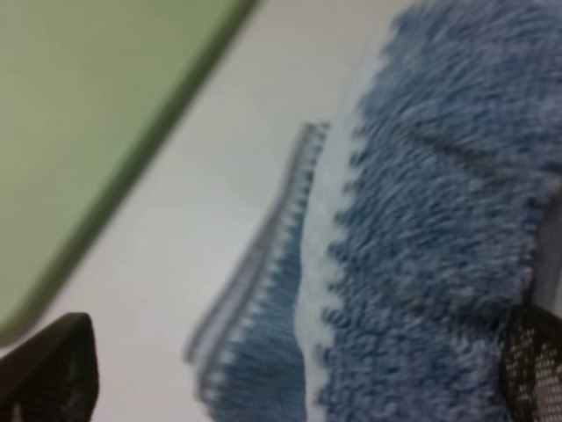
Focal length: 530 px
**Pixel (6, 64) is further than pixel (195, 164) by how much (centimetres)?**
6 cm.

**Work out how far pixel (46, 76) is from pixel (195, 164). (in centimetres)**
13 cm.

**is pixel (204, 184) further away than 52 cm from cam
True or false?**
False.

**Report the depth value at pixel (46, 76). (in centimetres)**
34 cm.

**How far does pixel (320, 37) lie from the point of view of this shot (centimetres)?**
30 cm.

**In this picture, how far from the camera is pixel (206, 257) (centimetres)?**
26 cm.

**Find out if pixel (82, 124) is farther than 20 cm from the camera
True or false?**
True.

